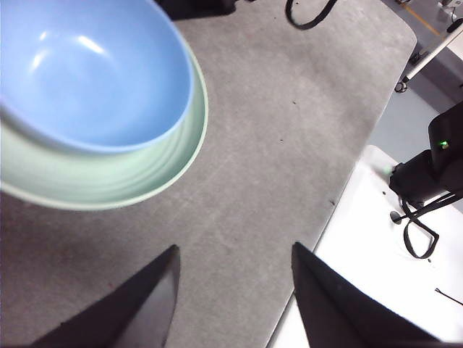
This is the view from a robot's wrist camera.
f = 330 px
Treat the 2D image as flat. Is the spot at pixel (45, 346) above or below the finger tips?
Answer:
Below
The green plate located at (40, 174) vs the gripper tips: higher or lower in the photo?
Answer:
Higher
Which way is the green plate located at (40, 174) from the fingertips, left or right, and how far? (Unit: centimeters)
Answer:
Left: 14.3cm
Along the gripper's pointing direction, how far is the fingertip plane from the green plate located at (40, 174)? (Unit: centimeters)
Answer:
~11.9cm
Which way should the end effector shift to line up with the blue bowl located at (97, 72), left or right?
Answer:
Left
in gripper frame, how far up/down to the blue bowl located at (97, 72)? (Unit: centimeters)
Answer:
Up: 5.4cm
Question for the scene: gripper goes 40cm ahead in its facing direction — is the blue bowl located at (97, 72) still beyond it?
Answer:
No
